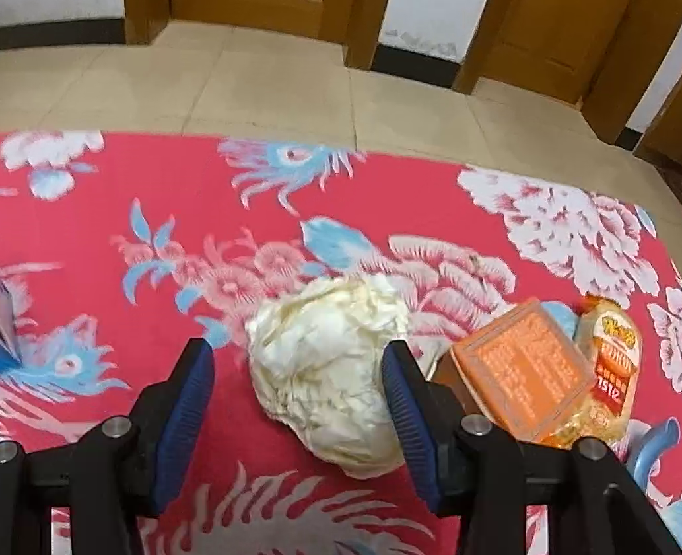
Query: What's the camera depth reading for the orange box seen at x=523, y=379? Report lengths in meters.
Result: approximately 0.122 m
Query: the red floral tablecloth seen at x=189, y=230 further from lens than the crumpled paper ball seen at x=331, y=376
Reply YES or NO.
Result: YES
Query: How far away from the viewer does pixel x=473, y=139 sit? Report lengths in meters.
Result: approximately 1.313 m
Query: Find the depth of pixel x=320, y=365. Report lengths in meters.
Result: approximately 0.106 m
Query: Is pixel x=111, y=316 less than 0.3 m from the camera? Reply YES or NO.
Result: YES
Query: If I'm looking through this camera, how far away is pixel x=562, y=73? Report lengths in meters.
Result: approximately 1.647 m
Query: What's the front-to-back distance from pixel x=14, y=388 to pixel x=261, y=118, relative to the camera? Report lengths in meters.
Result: approximately 1.008 m
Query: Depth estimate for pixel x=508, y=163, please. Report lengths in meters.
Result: approximately 1.283 m
